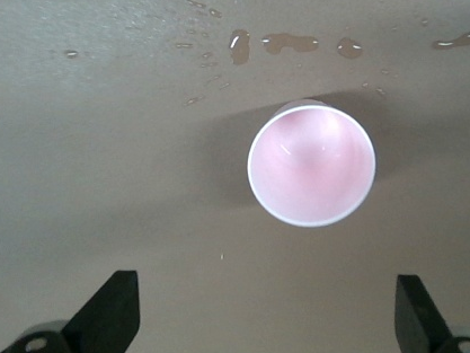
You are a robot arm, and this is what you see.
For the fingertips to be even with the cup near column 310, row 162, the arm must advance 0.188m.
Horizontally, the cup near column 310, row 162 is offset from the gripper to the right.
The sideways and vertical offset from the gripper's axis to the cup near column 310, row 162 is 0.022m right and 0.022m up.
